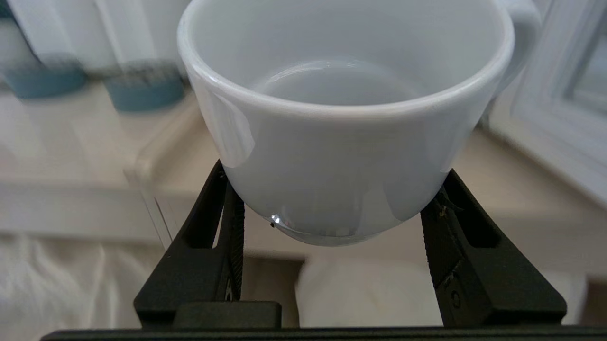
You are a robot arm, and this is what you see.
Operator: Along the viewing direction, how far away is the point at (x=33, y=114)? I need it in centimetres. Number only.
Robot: 50.1
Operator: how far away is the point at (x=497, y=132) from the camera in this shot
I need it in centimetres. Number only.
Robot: 39.3
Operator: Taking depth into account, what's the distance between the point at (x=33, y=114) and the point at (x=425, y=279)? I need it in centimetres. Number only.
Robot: 70.6
